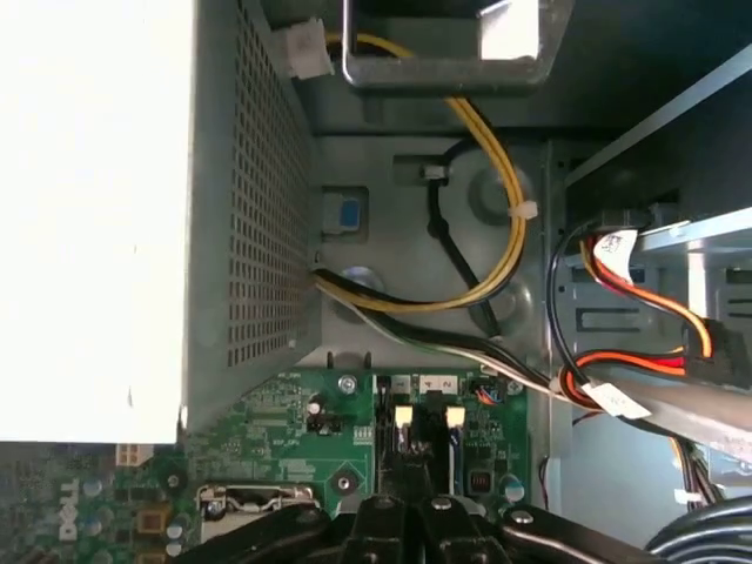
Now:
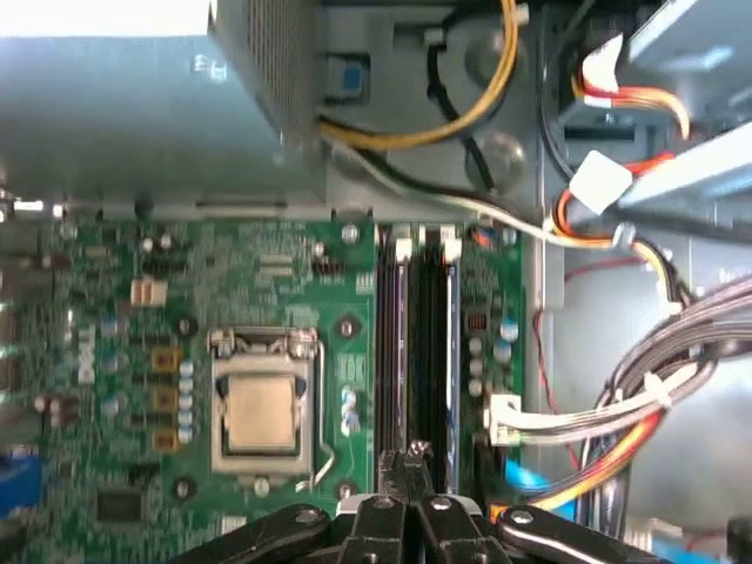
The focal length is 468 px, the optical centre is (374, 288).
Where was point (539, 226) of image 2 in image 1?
[546, 384]
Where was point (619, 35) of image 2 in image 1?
[633, 231]
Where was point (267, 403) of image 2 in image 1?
out of view
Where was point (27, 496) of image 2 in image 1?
out of view
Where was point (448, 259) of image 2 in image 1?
[450, 424]
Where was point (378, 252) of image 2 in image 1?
[377, 408]
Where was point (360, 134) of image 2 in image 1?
[358, 297]
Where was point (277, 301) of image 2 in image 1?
[271, 454]
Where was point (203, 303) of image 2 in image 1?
[193, 455]
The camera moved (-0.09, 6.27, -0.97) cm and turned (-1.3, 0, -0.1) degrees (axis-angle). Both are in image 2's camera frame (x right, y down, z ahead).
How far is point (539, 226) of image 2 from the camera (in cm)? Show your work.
In image 1: (546, 384)
Lens distortion: small
Corrected for the turn = (546, 384) rotated by (1.3, 0, 0.1) degrees = (545, 373)
Parallax in y = 373 - 226 = 147 px
Pixels from centre = 373 - 288 = 85 px
Depth = (focal length * move down - pixels from centre * move ahead) / parallax = (468 * 6.27 - 85 * (-0.97)) / 147 = (2934.36 - (-82.45)) / 147 = 3016.81 / 147 = 20.5 cm
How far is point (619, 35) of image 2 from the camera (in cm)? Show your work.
In image 1: (633, 231)
Lens distortion: small
Corrected for the turn = (633, 231) rotated by (1.3, 0, 0.1) degrees = (634, 221)
Parallax in y = 221 - 35 = 186 px
Pixels from centre = 221 - 288 = -67 px
Depth = (focal length * move down - pixels from centre * move ahead) / parallax = (468 * 6.27 - (-67) * (-0.97)) / 186 = (2934.36 - 64.99) / 186 = 2869.37 / 186 = 15.4 cm
